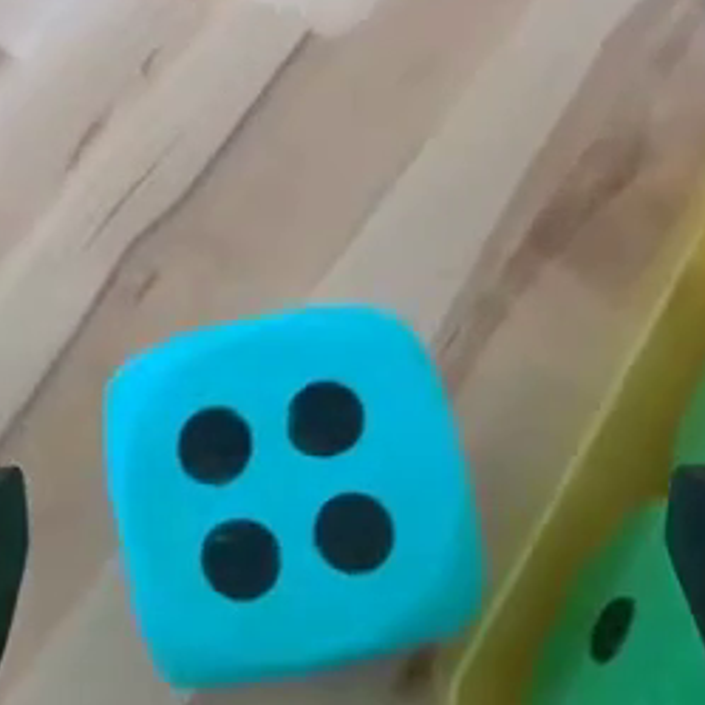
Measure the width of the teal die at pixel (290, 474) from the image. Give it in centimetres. In reality, the teal die at pixel (290, 474) is 7.8 cm wide.
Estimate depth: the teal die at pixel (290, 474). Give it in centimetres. Looking through the camera, the teal die at pixel (290, 474) is about 20.4 cm away.
